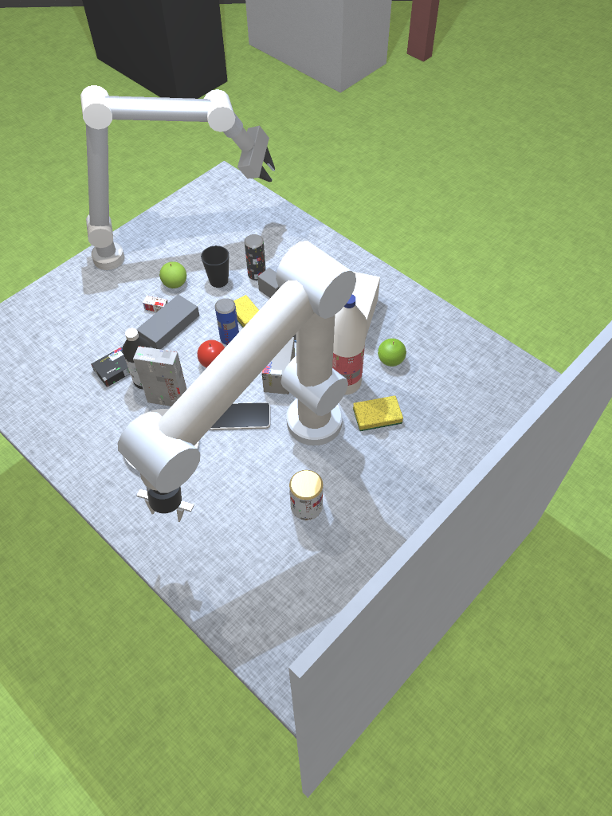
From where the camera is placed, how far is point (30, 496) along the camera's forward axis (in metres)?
2.522

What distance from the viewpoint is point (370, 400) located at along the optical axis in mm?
1809

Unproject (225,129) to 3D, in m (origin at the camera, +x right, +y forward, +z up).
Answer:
(-0.201, 1.816, 0.698)

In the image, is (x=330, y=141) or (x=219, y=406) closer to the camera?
(x=219, y=406)

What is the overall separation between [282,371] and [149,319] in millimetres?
422

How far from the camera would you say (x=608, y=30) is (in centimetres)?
417.6

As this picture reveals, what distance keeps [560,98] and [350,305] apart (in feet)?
9.457

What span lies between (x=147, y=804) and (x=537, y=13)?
14.759 feet

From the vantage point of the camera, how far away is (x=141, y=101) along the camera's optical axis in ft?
5.719

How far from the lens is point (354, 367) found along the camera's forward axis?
5.784 feet

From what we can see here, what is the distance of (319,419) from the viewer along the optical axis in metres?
1.722

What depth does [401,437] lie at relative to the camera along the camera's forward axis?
5.834 ft

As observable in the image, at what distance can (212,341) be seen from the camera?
1.867 meters

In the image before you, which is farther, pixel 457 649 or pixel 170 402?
pixel 457 649

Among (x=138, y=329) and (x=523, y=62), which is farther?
(x=523, y=62)

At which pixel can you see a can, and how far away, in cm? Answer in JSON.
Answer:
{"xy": [306, 495], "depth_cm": 156.8}

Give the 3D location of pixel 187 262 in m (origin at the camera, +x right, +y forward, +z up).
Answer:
(-0.347, 2.123, 0.426)

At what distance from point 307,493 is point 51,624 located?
3.846 ft
